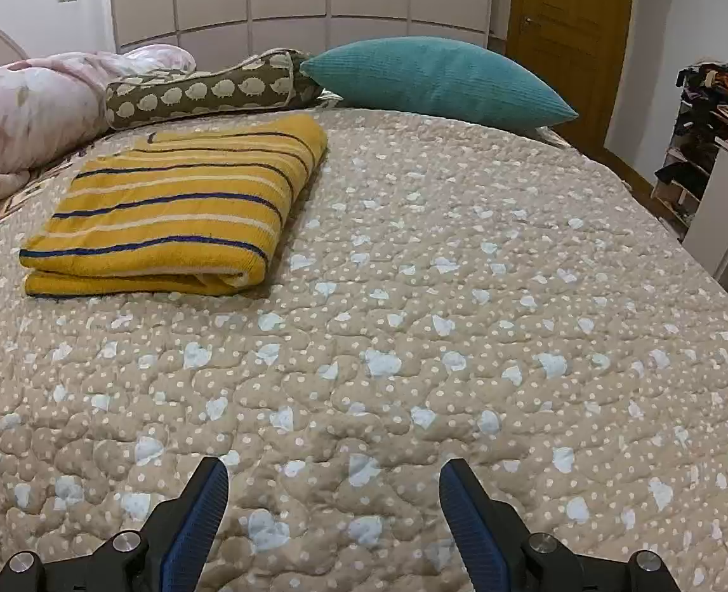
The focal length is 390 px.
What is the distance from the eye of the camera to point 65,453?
13.3cm

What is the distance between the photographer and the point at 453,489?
0.321ft

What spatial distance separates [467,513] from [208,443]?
11.4 centimetres

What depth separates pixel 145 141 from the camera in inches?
14.23

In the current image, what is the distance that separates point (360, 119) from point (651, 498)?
0.557m

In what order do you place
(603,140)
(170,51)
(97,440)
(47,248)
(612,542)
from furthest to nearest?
1. (603,140)
2. (170,51)
3. (47,248)
4. (97,440)
5. (612,542)

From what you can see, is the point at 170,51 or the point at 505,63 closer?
the point at 505,63

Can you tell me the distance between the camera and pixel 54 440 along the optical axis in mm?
136

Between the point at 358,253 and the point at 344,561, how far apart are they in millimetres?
194

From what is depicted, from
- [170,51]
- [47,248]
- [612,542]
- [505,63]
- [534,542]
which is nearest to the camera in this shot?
[534,542]

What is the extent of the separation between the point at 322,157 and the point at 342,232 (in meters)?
0.177

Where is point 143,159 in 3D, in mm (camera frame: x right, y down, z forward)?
(-182, -124, 281)

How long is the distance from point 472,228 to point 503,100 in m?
0.352

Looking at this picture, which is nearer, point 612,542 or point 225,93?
point 612,542

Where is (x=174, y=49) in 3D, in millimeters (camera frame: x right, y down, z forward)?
(-620, -893, 1045)

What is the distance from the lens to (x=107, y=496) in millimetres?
123

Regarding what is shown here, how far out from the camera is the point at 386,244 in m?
0.276

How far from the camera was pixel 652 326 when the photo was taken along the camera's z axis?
0.232 meters

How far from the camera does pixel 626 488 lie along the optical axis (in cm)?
14.0

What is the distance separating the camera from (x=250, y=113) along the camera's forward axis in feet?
2.047

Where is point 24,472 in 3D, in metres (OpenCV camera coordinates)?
(-0.163, 0.077, 0.119)

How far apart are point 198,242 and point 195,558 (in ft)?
0.586
